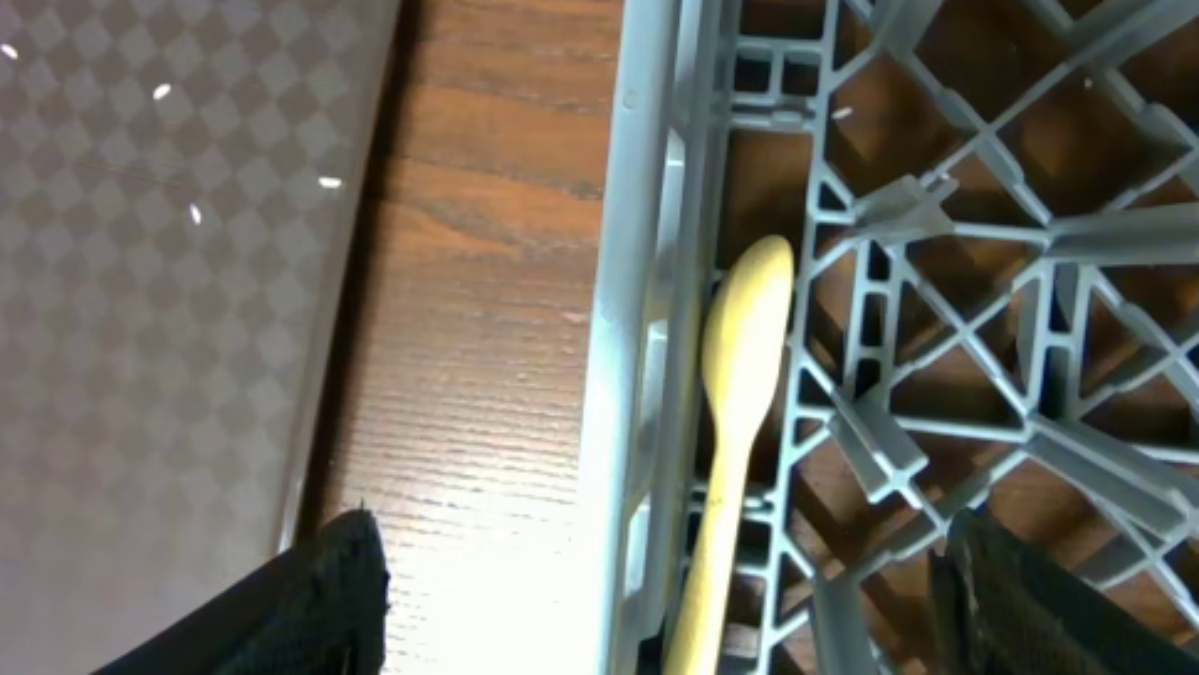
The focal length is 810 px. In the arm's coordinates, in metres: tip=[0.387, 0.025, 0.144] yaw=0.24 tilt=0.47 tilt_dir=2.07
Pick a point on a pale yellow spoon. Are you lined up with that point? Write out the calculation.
Pale yellow spoon: at (742, 339)
Going straight down, the gripper lands at: (711, 424)
Error right in the image ≈ 0.009 m
Error up in the image ≈ 0.024 m
Image right, in the arm's axes = (cos(yaw), sin(yaw)) = (cos(0.24), sin(0.24)) = (0.971, 0.238)
Image up, in the arm's axes = (-sin(yaw), cos(yaw)) = (-0.238, 0.971)
Move = error right · image right + error up · image up = 0.009 · (0.971, 0.238) + 0.024 · (-0.238, 0.971) = (0.003, 0.025) m
Target = tip + move = (0.387, 0.025) + (0.003, 0.025) = (0.390, 0.050) m
Length of the move = √(0.003² + 0.025²) = 0.025 m
Lined up (within 0.02 m)? 0.025 ≥ 0.02, so no
